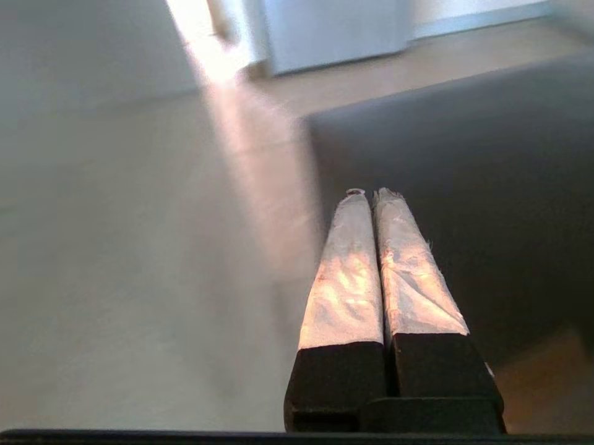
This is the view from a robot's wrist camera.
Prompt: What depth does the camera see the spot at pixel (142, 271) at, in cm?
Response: 116.6 centimeters.

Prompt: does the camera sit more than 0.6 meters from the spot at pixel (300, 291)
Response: Yes.

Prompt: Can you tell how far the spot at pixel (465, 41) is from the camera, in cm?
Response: 194.6 centimeters.

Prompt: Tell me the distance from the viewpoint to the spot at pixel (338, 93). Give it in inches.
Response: 69.4 inches.

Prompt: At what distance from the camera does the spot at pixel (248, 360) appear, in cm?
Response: 91.7 centimeters.

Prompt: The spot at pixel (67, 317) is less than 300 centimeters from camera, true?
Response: Yes.

